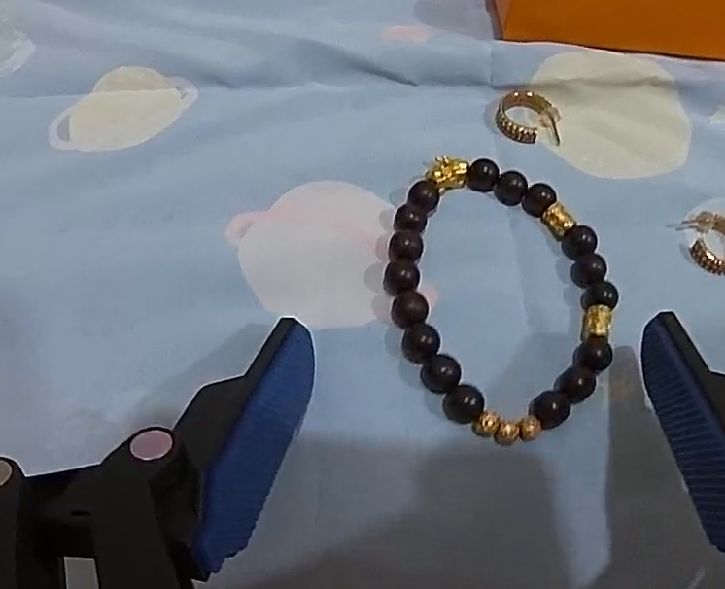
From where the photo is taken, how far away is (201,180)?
0.152m

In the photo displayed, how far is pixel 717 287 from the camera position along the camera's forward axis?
0.138 m

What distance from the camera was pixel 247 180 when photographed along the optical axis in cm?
15.2

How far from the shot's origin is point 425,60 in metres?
0.173

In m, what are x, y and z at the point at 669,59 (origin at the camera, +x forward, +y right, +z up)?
(0.175, 0.105, 0.079)

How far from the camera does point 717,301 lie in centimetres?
13.6

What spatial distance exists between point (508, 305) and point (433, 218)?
0.029 meters

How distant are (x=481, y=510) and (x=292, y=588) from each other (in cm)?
4.1

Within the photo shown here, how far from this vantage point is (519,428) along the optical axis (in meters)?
0.122

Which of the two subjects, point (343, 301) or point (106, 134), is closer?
point (343, 301)

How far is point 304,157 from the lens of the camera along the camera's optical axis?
6.12 inches

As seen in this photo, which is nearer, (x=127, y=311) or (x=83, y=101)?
(x=127, y=311)

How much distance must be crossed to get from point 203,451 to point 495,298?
0.079 m

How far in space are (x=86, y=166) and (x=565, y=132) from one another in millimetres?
137

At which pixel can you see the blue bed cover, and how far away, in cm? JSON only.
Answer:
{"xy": [86, 137], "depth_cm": 15.7}

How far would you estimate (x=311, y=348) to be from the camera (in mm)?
127

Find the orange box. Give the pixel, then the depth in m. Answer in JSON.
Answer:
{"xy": [717, 25], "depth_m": 0.163}

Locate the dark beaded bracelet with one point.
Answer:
(499, 302)

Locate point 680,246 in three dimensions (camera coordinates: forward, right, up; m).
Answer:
(0.144, 0.084, 0.010)

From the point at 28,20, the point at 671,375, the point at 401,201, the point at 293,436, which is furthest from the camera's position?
the point at 28,20
